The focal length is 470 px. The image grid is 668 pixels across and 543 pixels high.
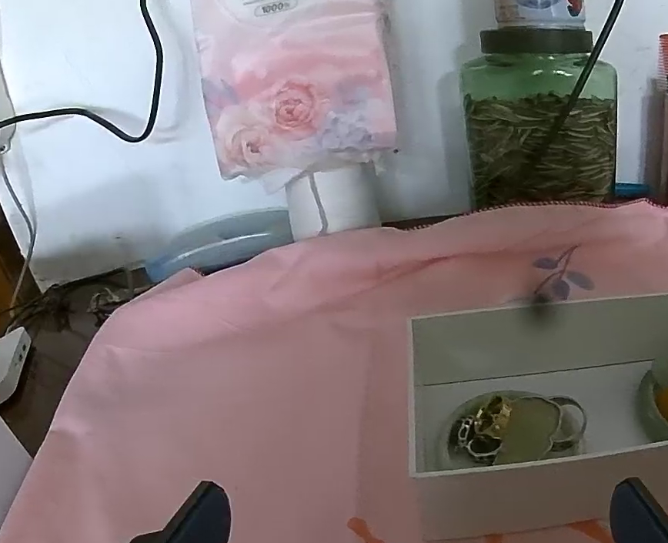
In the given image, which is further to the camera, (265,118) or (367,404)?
(265,118)

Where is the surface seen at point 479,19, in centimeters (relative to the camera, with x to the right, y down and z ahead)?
(11.0, -21.7, 34.6)

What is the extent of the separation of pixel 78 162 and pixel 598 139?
1.641 feet

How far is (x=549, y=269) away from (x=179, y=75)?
36.2 cm

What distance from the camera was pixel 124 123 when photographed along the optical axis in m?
0.43

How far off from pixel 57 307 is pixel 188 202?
0.20 metres

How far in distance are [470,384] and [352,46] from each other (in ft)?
0.73

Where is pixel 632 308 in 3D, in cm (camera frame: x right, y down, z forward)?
(14.9, 1.4, 20.3)

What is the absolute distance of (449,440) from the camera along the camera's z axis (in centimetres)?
20.0

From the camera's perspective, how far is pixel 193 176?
1.498 ft

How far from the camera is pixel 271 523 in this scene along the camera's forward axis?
19.0cm

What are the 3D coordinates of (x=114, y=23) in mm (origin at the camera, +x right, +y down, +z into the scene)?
(-221, -245, 380)

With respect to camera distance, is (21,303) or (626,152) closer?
(626,152)

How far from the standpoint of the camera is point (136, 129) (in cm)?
42.9

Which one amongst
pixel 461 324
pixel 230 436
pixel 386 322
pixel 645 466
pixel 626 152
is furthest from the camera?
pixel 626 152

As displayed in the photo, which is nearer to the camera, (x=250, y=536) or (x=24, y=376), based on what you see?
(x=250, y=536)

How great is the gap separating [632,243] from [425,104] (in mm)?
209

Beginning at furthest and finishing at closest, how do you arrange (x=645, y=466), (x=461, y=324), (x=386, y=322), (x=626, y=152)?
1. (x=626, y=152)
2. (x=386, y=322)
3. (x=461, y=324)
4. (x=645, y=466)

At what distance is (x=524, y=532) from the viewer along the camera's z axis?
0.515 feet

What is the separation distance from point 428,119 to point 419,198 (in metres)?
0.08

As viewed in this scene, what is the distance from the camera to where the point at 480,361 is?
0.23m

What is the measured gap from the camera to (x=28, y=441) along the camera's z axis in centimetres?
29.9

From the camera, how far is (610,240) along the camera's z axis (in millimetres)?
312
